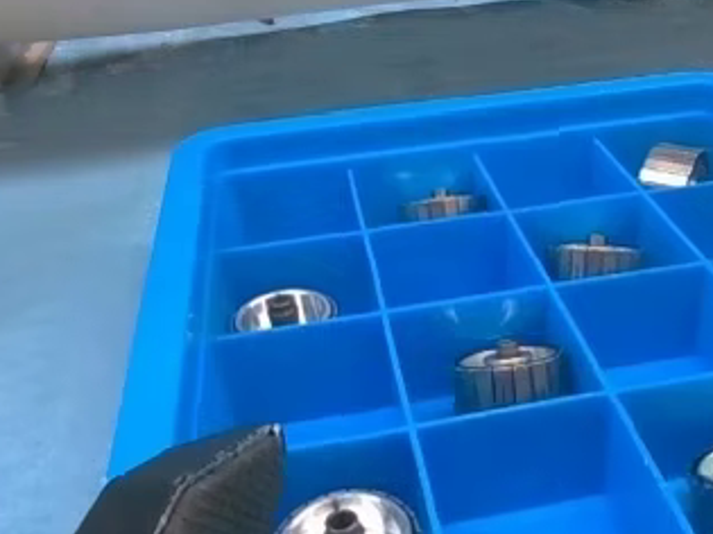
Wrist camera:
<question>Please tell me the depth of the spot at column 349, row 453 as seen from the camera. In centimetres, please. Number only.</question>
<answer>22.1</answer>
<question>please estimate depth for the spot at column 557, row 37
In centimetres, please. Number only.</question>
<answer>64.8</answer>
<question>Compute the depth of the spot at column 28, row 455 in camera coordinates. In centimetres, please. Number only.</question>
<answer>29.8</answer>
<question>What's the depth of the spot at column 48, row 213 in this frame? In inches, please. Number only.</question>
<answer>18.8</answer>
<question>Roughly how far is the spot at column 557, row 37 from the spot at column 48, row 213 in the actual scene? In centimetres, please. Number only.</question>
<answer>37.3</answer>
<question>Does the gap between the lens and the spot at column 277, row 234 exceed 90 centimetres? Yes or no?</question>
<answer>no</answer>
